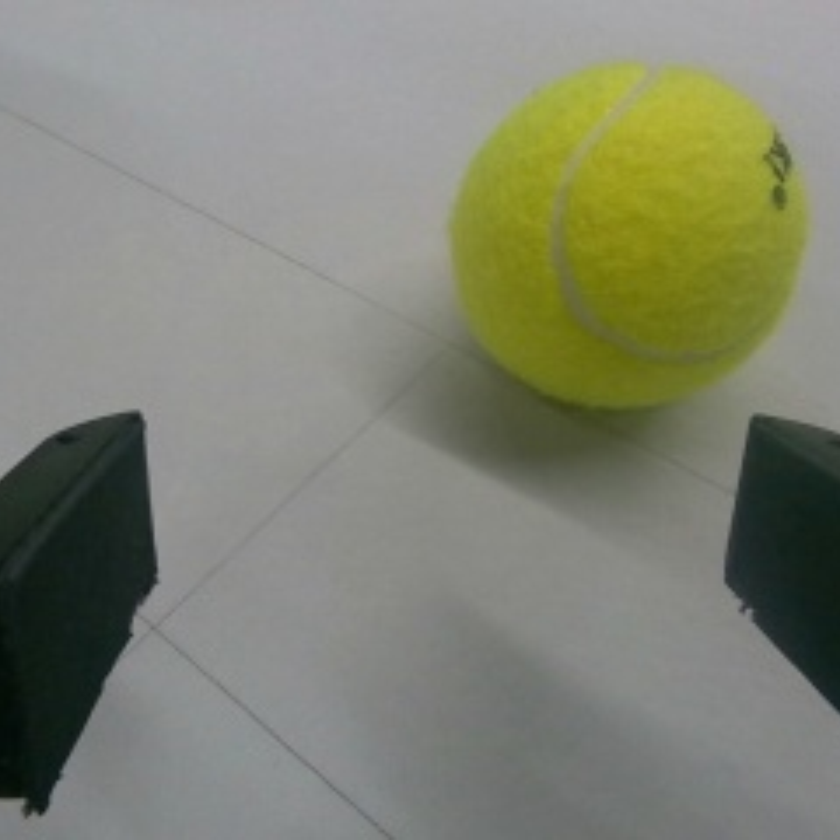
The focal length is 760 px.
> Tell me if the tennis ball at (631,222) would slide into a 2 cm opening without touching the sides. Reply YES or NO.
NO
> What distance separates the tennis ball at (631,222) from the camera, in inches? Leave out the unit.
4.8
